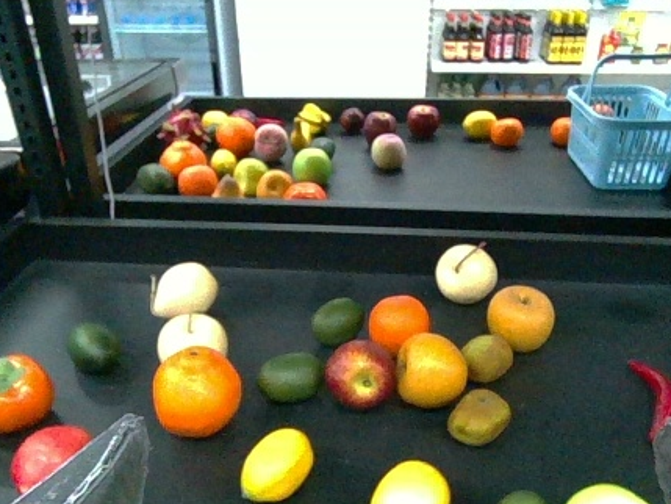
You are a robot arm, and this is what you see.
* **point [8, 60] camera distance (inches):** 36
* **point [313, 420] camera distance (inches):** 27
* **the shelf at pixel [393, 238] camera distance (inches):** 39
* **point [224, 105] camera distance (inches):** 74
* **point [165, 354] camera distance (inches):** 29
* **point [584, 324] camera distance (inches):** 33
